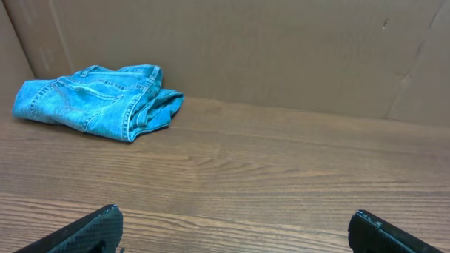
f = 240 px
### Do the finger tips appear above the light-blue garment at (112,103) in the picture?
no

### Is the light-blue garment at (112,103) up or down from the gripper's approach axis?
down

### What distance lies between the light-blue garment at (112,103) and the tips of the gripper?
426 mm

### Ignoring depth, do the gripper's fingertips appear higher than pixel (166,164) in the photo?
no

